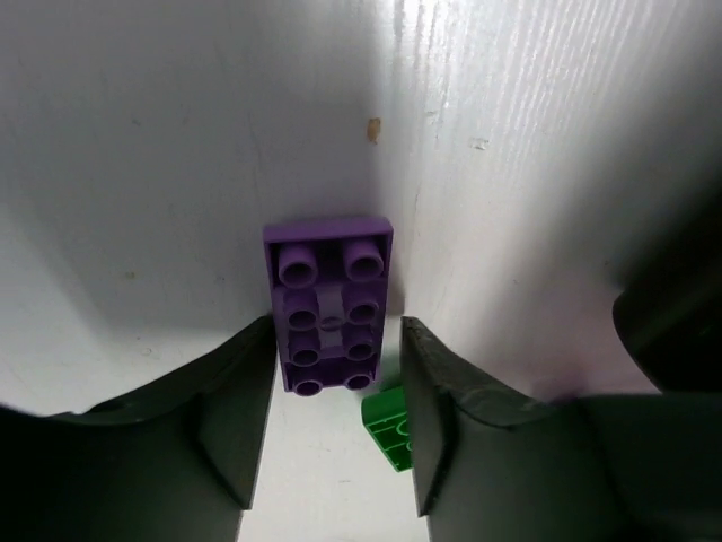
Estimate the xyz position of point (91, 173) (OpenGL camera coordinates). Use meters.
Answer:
(-0.063, 0.025, -0.106)

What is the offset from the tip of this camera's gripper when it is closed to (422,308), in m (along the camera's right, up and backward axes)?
(0.030, 0.005, -0.008)

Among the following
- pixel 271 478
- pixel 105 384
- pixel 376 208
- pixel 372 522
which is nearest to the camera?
pixel 376 208

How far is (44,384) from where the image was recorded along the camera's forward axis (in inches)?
6.00

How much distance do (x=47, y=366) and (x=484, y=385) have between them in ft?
0.466

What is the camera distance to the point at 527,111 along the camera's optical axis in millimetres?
113

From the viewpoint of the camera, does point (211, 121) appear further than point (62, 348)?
No

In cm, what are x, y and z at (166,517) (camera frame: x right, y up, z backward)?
(-2.9, -3.8, -6.9)

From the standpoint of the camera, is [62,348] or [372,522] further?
[372,522]

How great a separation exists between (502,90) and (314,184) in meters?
0.052

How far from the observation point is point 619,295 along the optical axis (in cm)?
15.6

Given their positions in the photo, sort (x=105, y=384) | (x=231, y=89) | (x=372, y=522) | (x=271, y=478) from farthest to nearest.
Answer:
(x=372, y=522) > (x=271, y=478) > (x=105, y=384) > (x=231, y=89)

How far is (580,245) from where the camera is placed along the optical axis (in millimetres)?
148

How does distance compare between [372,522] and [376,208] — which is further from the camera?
[372,522]

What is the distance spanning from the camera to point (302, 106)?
10.3 cm

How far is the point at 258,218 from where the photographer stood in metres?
0.122

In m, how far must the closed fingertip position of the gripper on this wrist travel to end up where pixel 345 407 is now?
0.058

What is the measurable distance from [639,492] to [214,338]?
0.453ft

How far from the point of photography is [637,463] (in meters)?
0.031

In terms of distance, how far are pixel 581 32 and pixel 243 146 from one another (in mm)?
84

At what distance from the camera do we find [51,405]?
6.34 inches

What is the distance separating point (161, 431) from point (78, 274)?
83 millimetres

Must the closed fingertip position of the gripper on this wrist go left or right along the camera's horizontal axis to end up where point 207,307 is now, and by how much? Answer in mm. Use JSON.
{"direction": "left", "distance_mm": 41}

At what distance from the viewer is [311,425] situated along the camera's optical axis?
0.198 meters

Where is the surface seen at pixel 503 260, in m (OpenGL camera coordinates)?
(0.050, 0.005, -0.147)

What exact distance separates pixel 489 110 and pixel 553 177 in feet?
0.106

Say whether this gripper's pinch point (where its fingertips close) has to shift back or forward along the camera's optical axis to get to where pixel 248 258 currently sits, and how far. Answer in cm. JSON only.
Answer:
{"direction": "back", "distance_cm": 1.9}
